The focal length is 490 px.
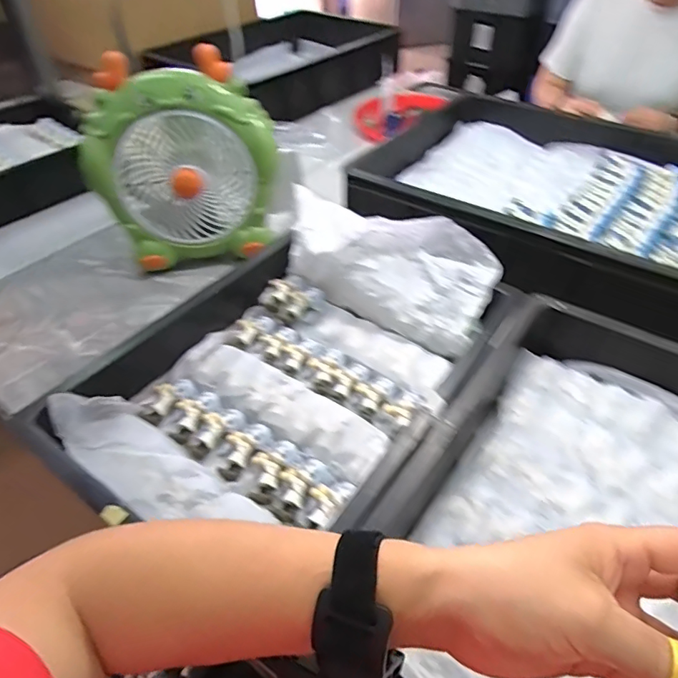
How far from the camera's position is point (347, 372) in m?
0.58

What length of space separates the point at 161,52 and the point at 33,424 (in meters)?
1.43

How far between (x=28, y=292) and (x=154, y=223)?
0.28 meters

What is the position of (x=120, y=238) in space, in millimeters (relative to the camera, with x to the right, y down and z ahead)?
(-492, -226, 1108)

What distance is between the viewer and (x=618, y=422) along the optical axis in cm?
50.4

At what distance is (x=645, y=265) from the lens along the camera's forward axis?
0.58 meters

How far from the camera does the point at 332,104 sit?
127.3 centimetres

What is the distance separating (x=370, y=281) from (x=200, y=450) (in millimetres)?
272

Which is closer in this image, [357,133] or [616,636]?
[616,636]

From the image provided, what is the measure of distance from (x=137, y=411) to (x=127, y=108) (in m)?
0.44

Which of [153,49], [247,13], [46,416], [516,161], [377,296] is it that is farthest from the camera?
[247,13]

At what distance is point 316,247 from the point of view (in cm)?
63.4

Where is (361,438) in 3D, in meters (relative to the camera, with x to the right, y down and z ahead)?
(0.023, 0.100, 0.494)

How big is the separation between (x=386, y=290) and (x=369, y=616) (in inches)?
16.34

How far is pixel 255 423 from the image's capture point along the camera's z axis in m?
0.53

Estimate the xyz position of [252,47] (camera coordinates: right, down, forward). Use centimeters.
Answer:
(-31.4, -105.2, 177.8)

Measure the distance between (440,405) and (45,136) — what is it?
1.55 m

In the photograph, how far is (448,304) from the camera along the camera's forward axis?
56.9 centimetres

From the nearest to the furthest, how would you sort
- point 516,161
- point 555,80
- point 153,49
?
point 516,161, point 555,80, point 153,49

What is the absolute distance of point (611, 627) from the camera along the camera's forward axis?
0.616 ft

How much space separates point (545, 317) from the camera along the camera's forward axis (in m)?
0.56

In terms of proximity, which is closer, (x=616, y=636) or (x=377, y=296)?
(x=616, y=636)

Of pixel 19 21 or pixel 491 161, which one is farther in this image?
pixel 19 21
